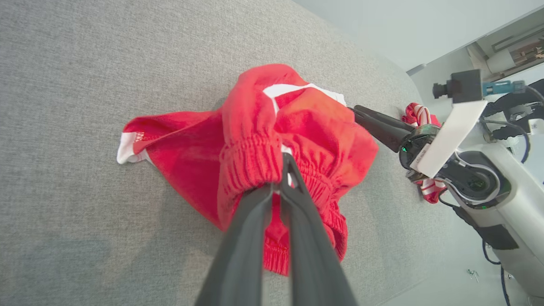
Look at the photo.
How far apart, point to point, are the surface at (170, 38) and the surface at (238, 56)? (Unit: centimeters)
It comes to 7 centimeters.

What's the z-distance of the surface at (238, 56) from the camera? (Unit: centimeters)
That's 24 centimeters.

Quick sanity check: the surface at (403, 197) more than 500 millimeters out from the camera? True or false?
False

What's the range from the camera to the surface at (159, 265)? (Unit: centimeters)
It's roughly 16 centimeters from the lens.

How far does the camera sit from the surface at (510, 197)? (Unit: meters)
Roughly 0.21 meters from the viewpoint.

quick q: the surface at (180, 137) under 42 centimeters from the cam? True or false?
True

